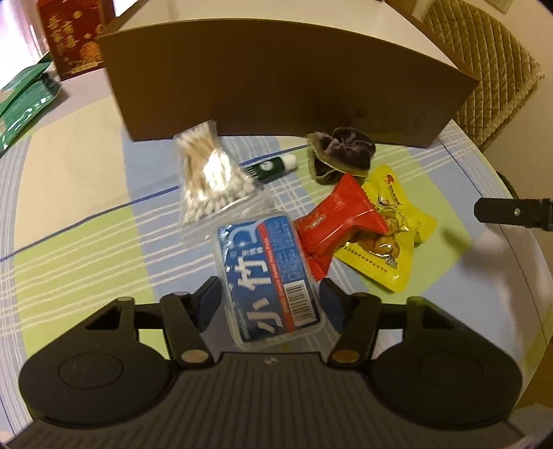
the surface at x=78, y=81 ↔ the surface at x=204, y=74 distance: 10.9 in.
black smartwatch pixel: Not in the image.
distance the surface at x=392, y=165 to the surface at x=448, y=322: 8.3 in.
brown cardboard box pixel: x=277, y=79
